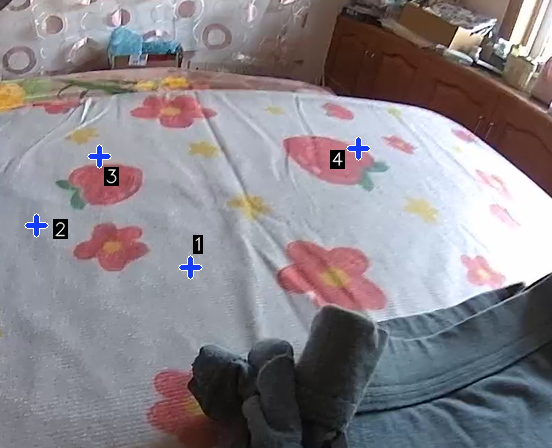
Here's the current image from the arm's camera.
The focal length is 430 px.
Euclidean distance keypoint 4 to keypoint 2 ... 23.6 centimeters
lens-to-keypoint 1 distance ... 18.3 centimeters
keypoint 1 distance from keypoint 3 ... 11.5 centimeters
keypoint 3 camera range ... 24.7 centimeters
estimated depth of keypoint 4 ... 32.9 centimeters
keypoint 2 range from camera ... 18.7 centimeters
